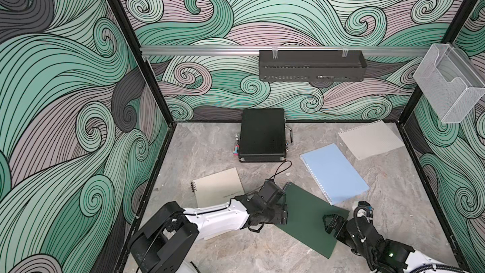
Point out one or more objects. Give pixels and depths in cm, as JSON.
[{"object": "torn lined paper page", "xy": [368, 140], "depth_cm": 116.5}, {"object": "black hard case", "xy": [263, 131], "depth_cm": 114.1}]
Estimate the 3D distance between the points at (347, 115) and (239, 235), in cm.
79.0
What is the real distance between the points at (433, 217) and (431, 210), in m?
0.029
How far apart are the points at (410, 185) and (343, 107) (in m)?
0.468
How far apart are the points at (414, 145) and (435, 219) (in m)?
0.396
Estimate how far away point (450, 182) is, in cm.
95.1
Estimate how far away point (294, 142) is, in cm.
115.2
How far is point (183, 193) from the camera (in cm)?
98.0
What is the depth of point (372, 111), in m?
1.242
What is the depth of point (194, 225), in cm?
47.5
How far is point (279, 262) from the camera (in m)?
0.814
